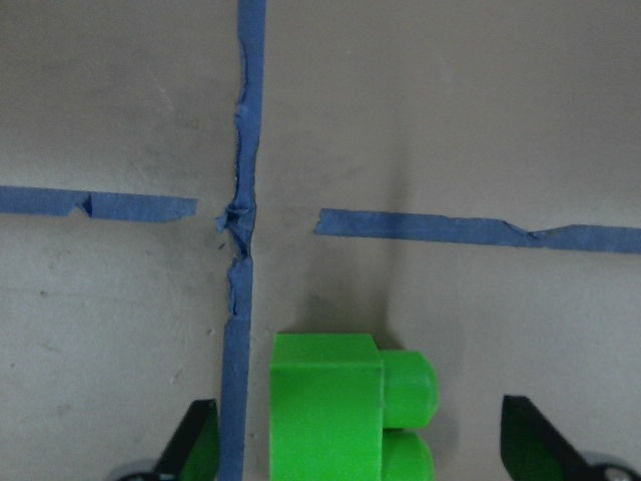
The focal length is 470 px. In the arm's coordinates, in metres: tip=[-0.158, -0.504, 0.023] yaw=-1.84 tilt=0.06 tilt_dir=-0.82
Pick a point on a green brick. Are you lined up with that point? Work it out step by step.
Green brick: at (335, 405)
Spot straight below the gripper: (356, 408)
Error right in the image ≈ -0.008 m
Error up in the image ≈ 0.004 m
Image right, in the arm's axes = (cos(yaw), sin(yaw)) = (cos(-1.84), sin(-1.84)) = (-0.266, -0.964)
Image up, in the arm's axes = (-sin(yaw), cos(yaw)) = (0.964, -0.266)
Move = error right × image right + error up × image up = -0.008 × (-0.266, -0.964) + 0.004 × (0.964, -0.266) = (0.006, 0.007) m
New position = tip + move = (-0.158, -0.504) + (0.006, 0.007) = (-0.152, -0.497) m
Length of the move = √(0.006² + 0.007²) = 0.009 m
Lined up (within 0.02 m)? 0.009 < 0.02, so yes
